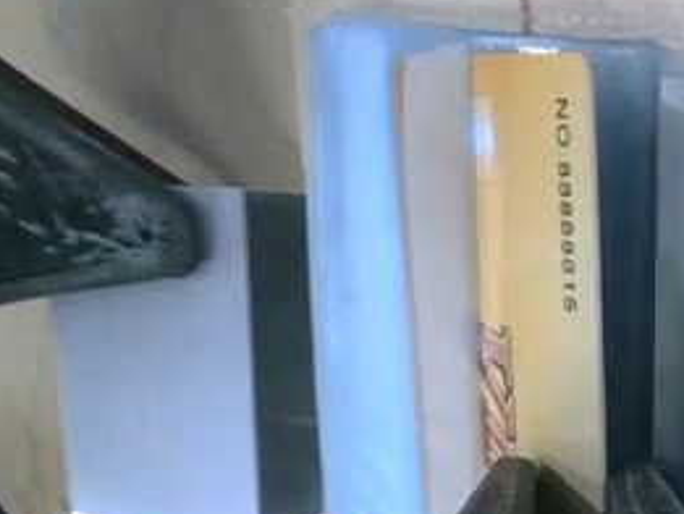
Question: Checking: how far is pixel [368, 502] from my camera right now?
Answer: approx. 181 mm

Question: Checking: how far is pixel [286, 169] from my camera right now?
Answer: approx. 219 mm

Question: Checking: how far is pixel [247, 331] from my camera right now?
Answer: approx. 204 mm

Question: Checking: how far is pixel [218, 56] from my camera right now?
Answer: approx. 232 mm

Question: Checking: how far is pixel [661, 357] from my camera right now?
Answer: approx. 127 mm

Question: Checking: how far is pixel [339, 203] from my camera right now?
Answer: approx. 173 mm

